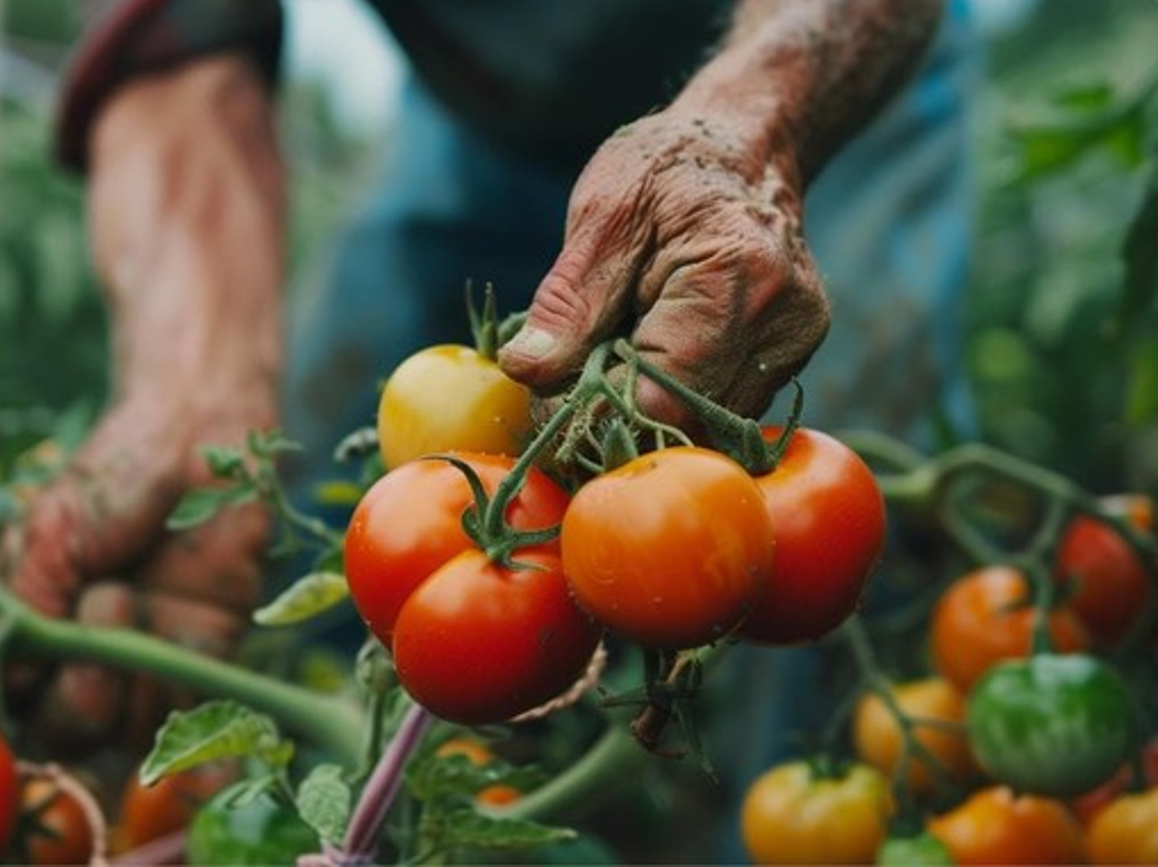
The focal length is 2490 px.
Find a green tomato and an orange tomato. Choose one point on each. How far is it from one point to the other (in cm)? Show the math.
Green tomato: pixel (1052, 724), depth ≈ 88.4 cm
Orange tomato: pixel (993, 624), depth ≈ 96.3 cm
Gap in the image plane ≈ 2.6 cm
Depth gap = 96.3 − 88.4 = 7.9 cm
Total distance = √(gap in the image plane² + depth gap²) = √(2.6² + 7.9²) = 8.3 cm
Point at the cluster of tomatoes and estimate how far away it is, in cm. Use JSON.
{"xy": [585, 542], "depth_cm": 68.2}
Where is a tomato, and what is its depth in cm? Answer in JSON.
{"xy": [428, 529], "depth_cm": 71.4}
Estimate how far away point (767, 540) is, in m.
0.691
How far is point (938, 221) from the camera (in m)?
1.418
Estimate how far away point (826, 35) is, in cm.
90.5
